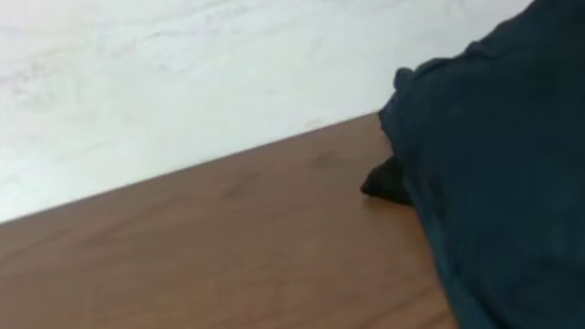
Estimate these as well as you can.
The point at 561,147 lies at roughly 37.6 centimeters from the camera.
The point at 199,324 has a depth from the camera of 38.4 centimeters.
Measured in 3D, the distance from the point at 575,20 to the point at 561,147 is 14.8 centimeters.
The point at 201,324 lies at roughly 38.3 centimeters from the camera.
